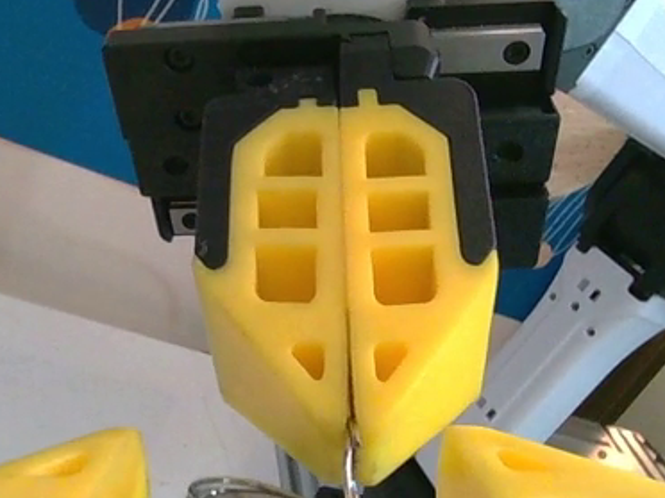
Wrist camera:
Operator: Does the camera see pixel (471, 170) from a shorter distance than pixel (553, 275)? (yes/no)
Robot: yes
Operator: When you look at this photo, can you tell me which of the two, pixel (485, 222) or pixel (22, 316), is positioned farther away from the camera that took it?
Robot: pixel (22, 316)
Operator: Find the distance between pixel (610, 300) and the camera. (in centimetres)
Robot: 44.9
